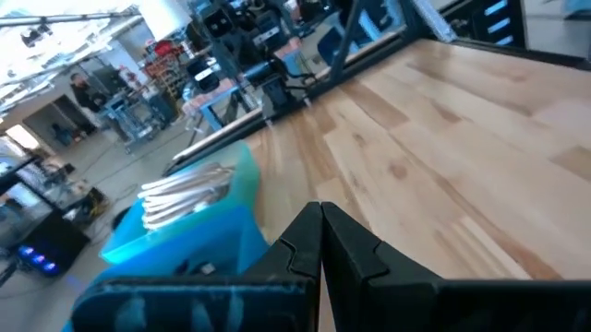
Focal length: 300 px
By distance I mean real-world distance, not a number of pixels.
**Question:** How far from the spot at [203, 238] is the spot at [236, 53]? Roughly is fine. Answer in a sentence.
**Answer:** I get 31 centimeters.

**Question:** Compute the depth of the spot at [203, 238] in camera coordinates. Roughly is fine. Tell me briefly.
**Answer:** Roughly 40 centimeters from the viewpoint.

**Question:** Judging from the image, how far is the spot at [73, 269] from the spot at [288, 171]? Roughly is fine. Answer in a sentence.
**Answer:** I get 325 centimeters.

